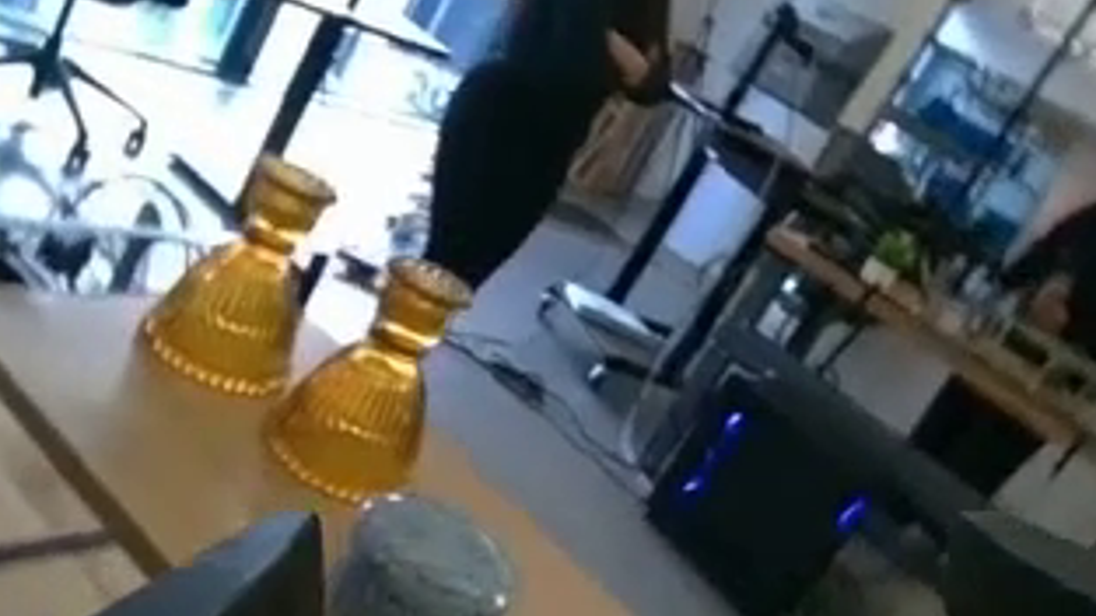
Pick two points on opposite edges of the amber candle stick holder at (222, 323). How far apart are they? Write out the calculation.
Real size ≈ 10.1 cm
Edge pixels: (199, 382), (304, 172)
Size in the image = sqrt((304 - 199)^2 + (382 - 172)^2) = 235 px
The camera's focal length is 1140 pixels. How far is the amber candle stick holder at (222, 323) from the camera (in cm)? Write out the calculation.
Depth = focal length * real size / size in the image = 1140 * 10.1 / 235 = 49.0 cm
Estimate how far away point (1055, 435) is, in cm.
281.6
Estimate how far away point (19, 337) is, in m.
0.45
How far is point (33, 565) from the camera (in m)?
0.56
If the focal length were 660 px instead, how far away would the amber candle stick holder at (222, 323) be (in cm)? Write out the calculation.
Depth = focal length * real size / size in the image = 660 * 10.1 / 235 = 28.4 cm
